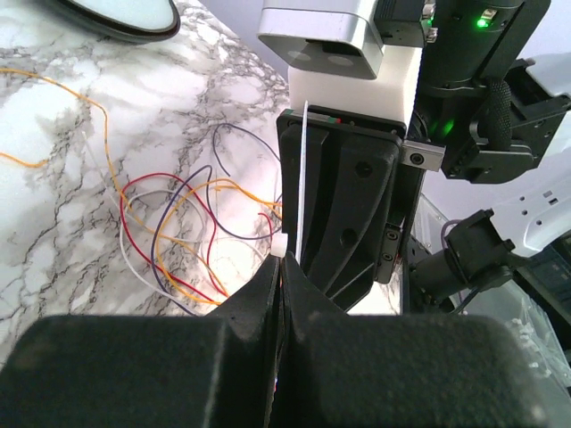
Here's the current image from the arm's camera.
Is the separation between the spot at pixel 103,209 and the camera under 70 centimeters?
yep
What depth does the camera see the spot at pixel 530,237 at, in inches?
Estimated at 15.7 inches.
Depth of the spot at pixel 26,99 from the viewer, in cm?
About 27.7 centimeters.
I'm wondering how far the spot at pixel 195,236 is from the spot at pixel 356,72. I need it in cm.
21.5 centimeters or so.
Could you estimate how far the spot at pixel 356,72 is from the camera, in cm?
14.2 centimeters, roughly.
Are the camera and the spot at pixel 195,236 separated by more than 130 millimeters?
yep
